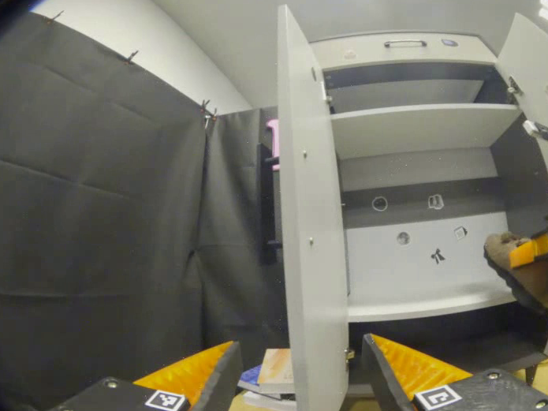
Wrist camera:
* **less depth (the point at (342, 311) vs the point at (349, 159)):** The point at (342, 311).
* **the point at (498, 184) depth value:** 500 mm.
* **distance camera to the point at (310, 326):** 198 mm.
* **depth at the point at (326, 153):** 393 mm.
* **the point at (506, 195) compared to the point at (96, 238), nearer:** The point at (506, 195).
